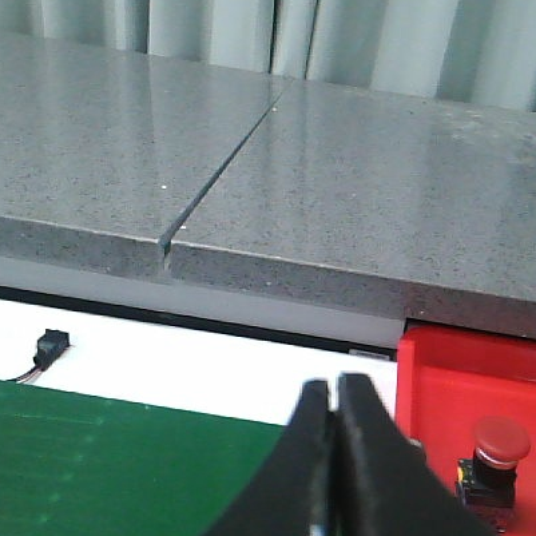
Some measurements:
Please report the distance between the fingertips and the red button at 503,443. Reply in plain English. 343 mm away.
